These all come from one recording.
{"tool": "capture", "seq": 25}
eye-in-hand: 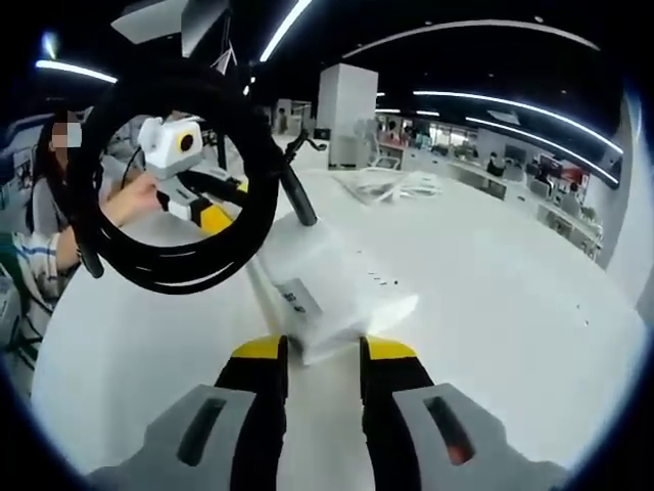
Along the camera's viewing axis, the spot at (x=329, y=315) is 11 centimetres out.
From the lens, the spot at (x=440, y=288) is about 19 centimetres away.
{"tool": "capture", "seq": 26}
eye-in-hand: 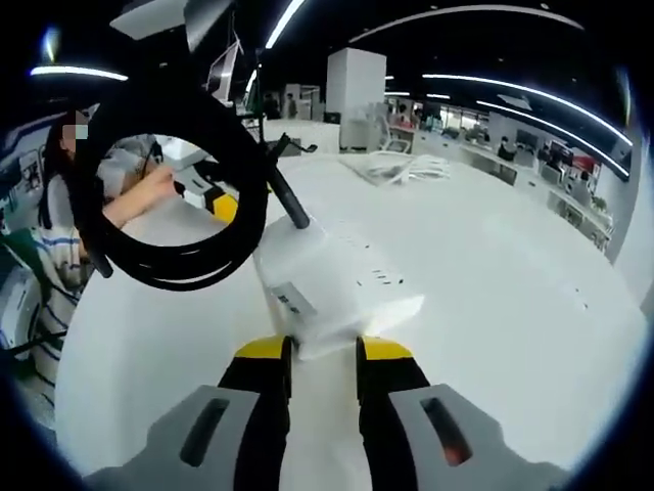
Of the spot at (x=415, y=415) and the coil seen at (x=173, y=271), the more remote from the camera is the coil seen at (x=173, y=271).
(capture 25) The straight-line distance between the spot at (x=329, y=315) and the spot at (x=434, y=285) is 14 centimetres.
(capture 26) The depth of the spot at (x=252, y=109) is 124 centimetres.
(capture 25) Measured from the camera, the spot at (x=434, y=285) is 19 centimetres away.
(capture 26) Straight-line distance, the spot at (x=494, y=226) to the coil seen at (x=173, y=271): 43 centimetres.
